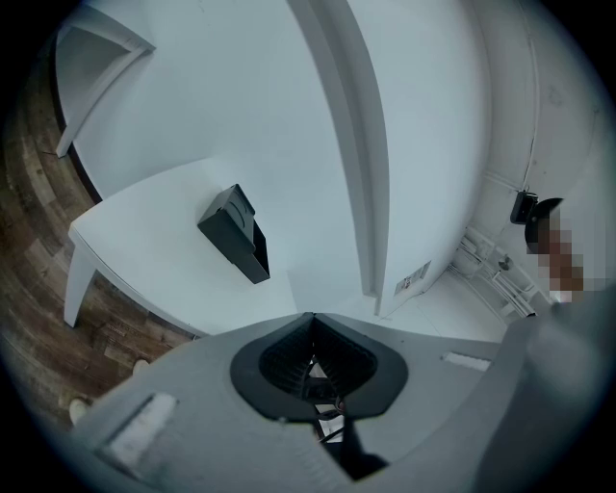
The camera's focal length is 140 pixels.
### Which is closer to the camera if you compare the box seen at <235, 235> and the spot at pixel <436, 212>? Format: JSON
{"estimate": "box seen at <235, 235>"}

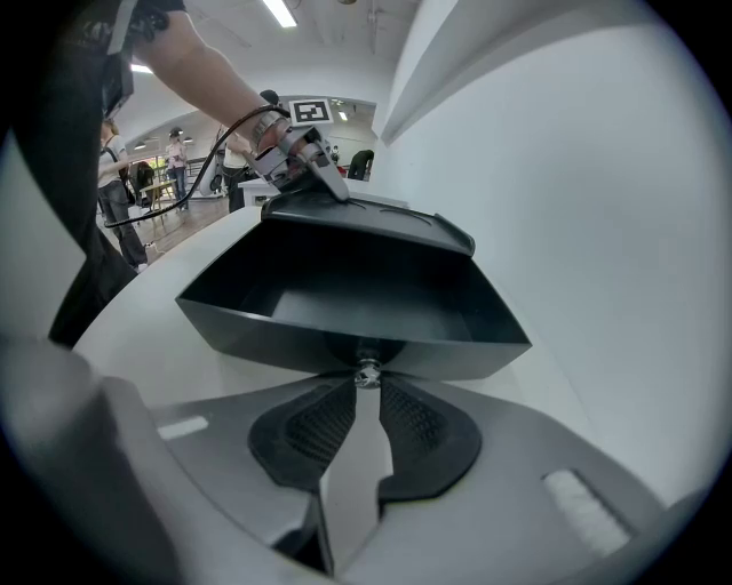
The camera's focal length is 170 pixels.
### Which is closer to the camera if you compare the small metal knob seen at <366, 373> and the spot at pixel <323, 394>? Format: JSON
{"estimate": "spot at pixel <323, 394>"}

